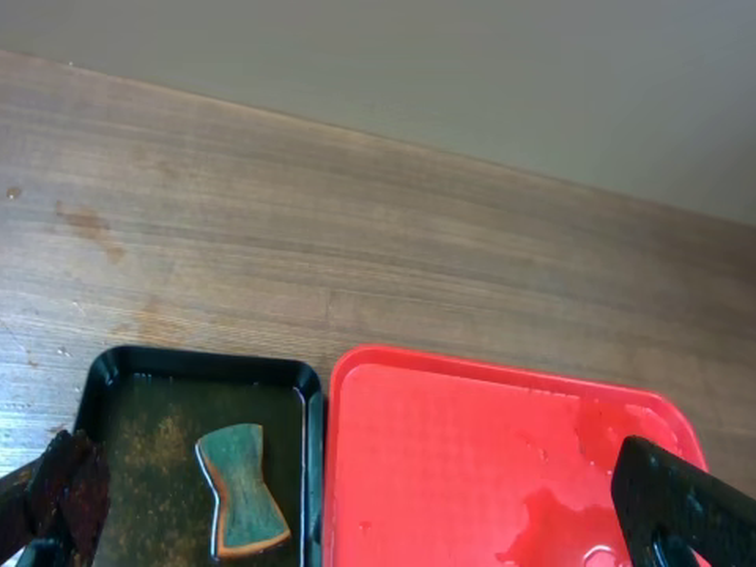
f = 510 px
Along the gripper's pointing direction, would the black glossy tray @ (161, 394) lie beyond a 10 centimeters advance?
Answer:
Yep.
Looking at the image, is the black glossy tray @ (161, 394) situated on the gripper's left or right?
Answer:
Left.
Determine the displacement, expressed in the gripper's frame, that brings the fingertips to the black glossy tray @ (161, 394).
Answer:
Left by 16.9 centimeters, then down by 20.3 centimeters, then forward by 27.8 centimeters.
